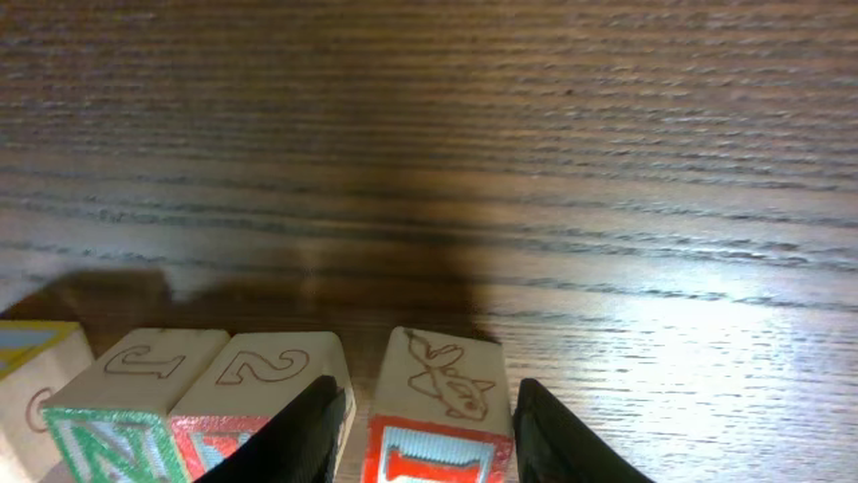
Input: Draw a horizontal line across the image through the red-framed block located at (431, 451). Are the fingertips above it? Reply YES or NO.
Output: YES.
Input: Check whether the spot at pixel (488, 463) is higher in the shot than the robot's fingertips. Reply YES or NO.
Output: NO.
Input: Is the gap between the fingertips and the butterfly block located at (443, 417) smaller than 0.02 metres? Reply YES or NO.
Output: YES
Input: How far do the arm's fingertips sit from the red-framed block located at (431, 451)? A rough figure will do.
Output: 0.01 metres from the fingertips.
